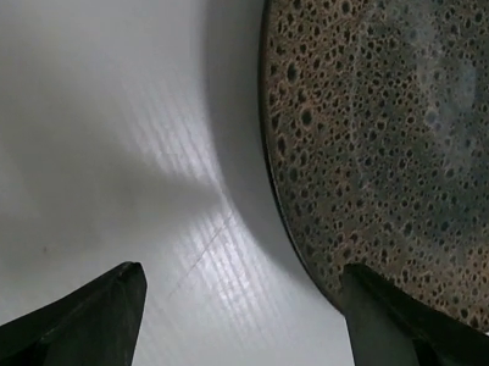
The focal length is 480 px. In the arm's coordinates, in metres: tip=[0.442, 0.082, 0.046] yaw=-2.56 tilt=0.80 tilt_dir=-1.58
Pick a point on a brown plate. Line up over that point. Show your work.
Brown plate: pixel (455, 66)
Spot straight below the gripper: (196, 241)
Error right in the picture ≈ 0.118 m
Error up in the picture ≈ 0.065 m
Picture right, in the arm's axes = (cos(yaw), sin(yaw)) = (cos(-2.56), sin(-2.56)) = (-0.836, -0.549)
Picture up, in the arm's axes = (-sin(yaw), cos(yaw)) = (0.549, -0.836)
Move = error right × picture right + error up × picture up = 0.118 × (-0.836, -0.549) + 0.065 × (0.549, -0.836) = (-0.063, -0.119) m
New position = tip + move = (0.442, 0.082) + (-0.063, -0.119) = (0.379, -0.037) m
Length of the move = √((-0.063)² + (-0.119)²) = 0.135 m
Lined up before the move (within 0.02 m)? 0.135 ≥ 0.02, so no
